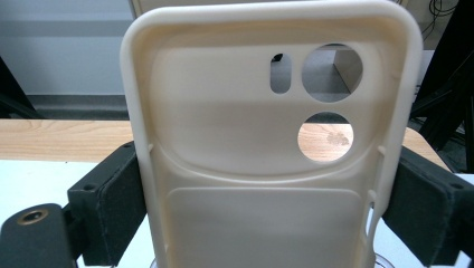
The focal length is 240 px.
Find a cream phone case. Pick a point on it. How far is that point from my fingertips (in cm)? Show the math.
Where the fingertips would meet: at (255, 147), depth ≈ 11.2 cm
Cream phone case: at (263, 168), depth ≈ 8.6 cm
Forward = object depth - fingertip depth = 8.6 - 11.2 = -2.6 cm
Right of the fingertips ≈ 0.1 cm
Down from the fingertips ≈ 0.6 cm
Straight-line distance = √(forward² + right² + down²) = √((-2.6)² + 0.1² + 0.6²) = 2.7 cm
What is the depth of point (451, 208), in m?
0.061
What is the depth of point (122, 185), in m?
0.072
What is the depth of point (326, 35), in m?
0.067
